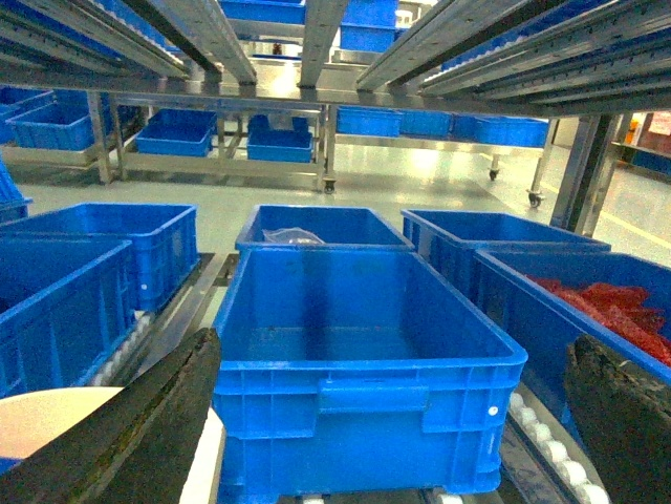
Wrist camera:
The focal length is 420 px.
what sideways move puts the gripper in line with the blue crate at [352, 387], in millimeters? Leave out the unit. Count left as positive.
Answer: 2
What distance along the pointing axis separates the jaws from the blue crate at [352, 387], in millimeters? Leave out the unit.
Answer: 196
Point the gripper at the blue crate at [352, 387]: going by the camera picture, up or down?
Answer: down
